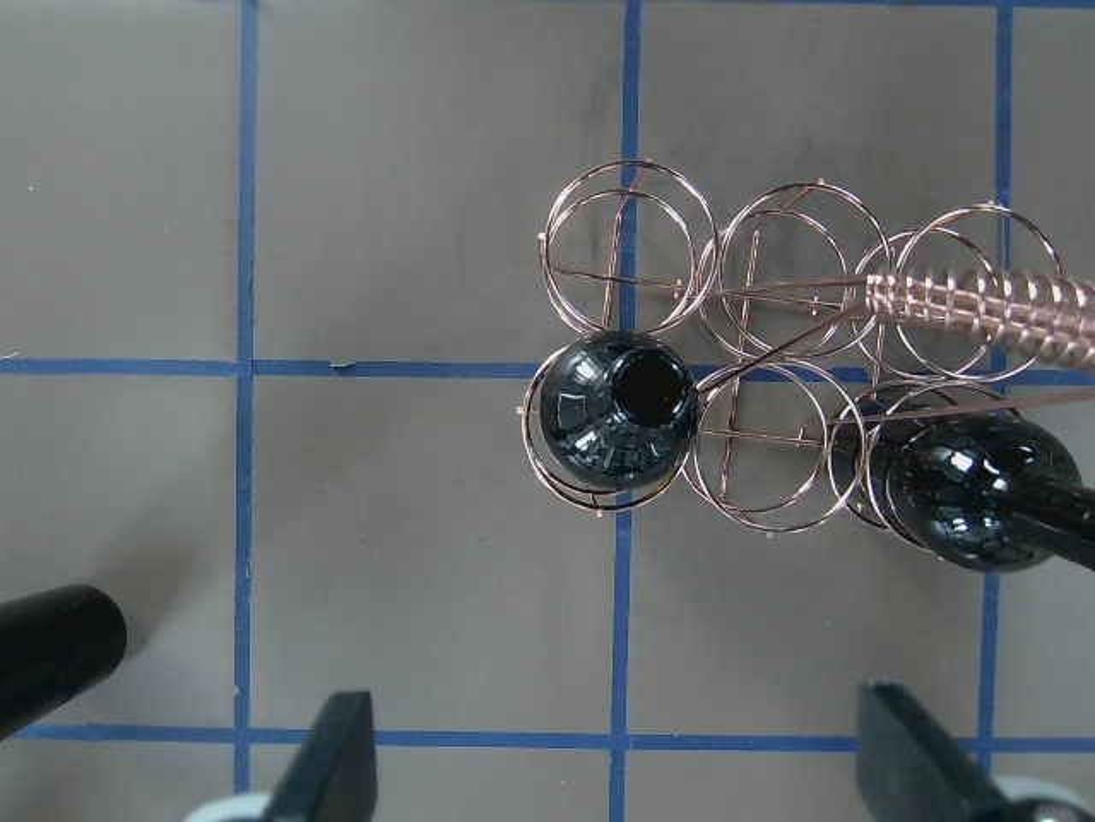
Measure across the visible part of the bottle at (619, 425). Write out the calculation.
Physical size ~ 7.1 cm
Edge pixels: (619, 331), (619, 490)
Apparent size = 490 - 331 = 159 px
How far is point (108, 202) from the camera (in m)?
0.502
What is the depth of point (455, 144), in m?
0.501
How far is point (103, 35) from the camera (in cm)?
49.9
